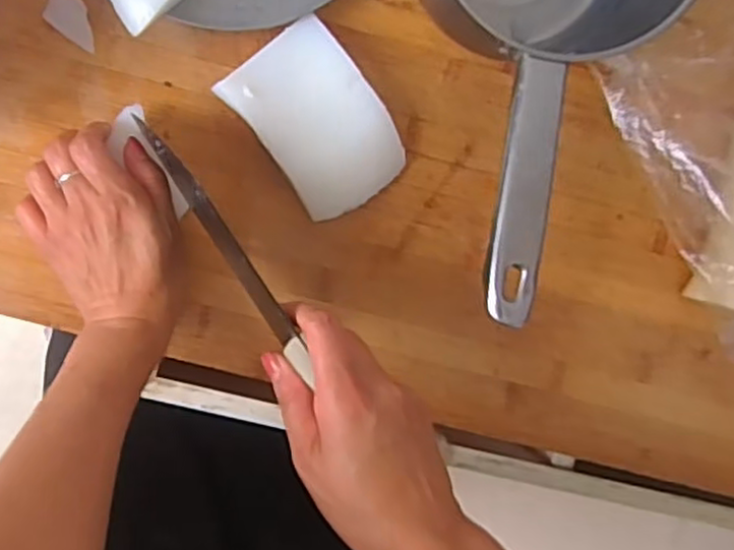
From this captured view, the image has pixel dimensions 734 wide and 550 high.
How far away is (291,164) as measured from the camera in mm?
431

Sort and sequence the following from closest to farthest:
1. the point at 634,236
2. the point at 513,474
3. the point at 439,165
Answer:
1. the point at 439,165
2. the point at 634,236
3. the point at 513,474

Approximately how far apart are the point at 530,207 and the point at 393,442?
153 mm

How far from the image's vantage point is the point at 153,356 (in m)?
0.38

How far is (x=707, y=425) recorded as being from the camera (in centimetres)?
57.0

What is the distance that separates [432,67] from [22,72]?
10.39 inches

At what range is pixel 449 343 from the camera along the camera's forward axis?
0.51m

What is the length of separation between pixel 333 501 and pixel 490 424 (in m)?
0.20

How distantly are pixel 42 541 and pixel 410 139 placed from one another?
325mm

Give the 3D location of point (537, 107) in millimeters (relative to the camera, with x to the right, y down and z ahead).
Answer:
(87, -93, 412)

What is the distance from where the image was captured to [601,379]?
21.45 inches

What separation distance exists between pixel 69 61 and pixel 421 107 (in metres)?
0.23

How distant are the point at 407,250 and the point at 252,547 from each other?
222 mm

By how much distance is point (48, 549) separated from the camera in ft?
0.92

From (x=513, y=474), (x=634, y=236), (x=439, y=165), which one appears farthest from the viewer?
(x=513, y=474)

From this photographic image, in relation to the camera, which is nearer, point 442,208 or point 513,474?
point 442,208

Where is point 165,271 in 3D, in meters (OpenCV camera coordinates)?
(-0.116, -0.002, 0.392)

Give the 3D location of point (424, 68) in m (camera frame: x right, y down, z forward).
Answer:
(0.033, -0.135, 0.473)

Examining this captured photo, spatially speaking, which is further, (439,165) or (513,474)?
(513,474)

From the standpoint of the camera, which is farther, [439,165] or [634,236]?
[634,236]

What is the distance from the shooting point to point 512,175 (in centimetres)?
41.1

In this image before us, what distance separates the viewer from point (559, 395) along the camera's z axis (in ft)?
1.75

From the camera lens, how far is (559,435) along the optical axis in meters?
0.54
